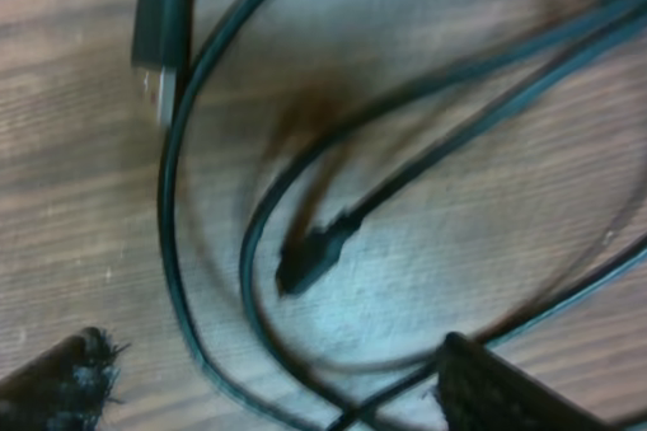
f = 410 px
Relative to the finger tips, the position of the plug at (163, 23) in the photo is higher.
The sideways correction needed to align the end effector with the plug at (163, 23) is 29 millimetres to the left.
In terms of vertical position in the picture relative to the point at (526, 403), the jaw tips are further up.
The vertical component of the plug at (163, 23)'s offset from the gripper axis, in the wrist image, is 69 millimetres up.
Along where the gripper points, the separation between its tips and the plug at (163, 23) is 38 millimetres.
